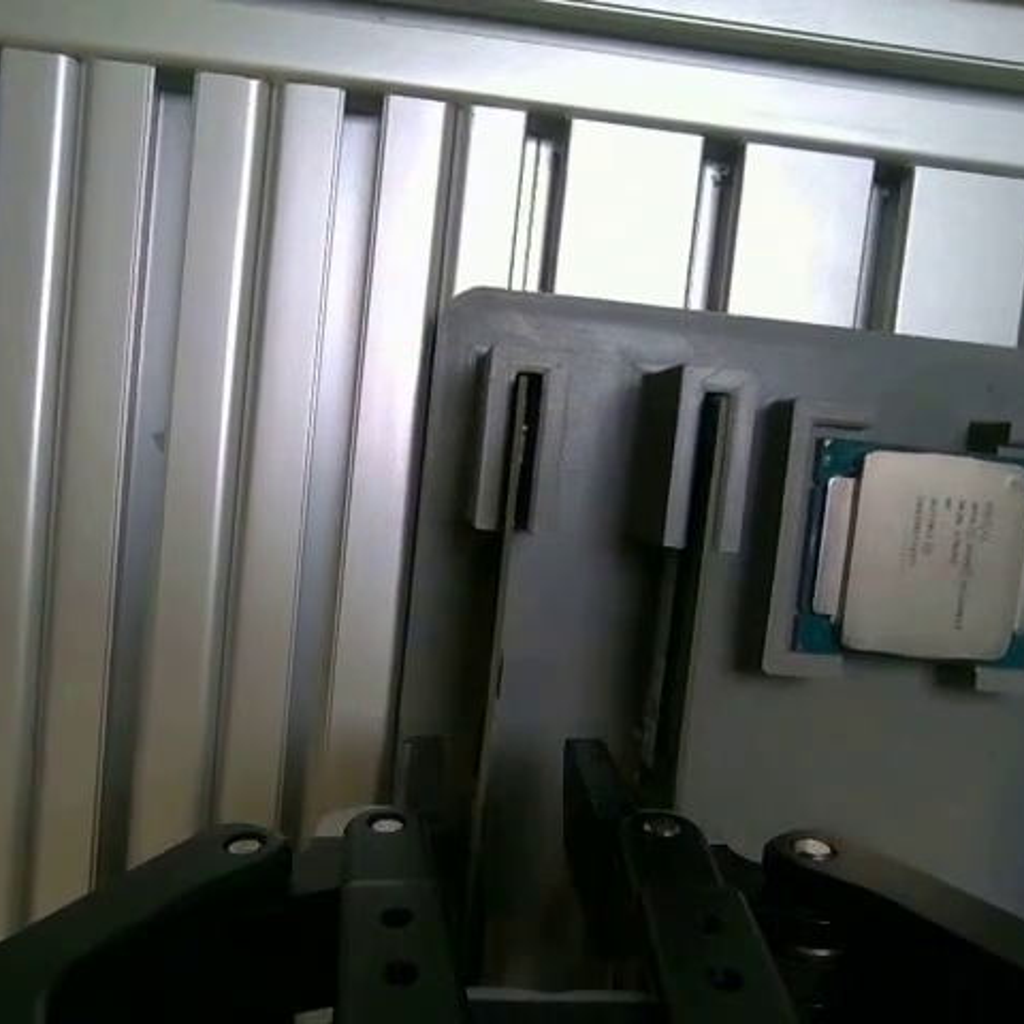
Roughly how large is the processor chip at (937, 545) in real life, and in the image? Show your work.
True span ≈ 4.2 cm
Endpoints: (923, 658), (950, 455)
Span in pixels = √((950 - 923)² + (658 - 455)²) = 205 px
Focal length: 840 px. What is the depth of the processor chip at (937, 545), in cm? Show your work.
Distance = focal length · true span / span in pixels = 840 · 4.2 / 205 = 17.2 cm
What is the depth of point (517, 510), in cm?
16.2
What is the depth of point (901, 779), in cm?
18.9
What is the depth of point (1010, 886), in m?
0.193
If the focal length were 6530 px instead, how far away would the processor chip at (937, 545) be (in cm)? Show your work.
Distance = focal length · true span / span in pixels = 6530 · 4.2 / 205 = 133.8 cm
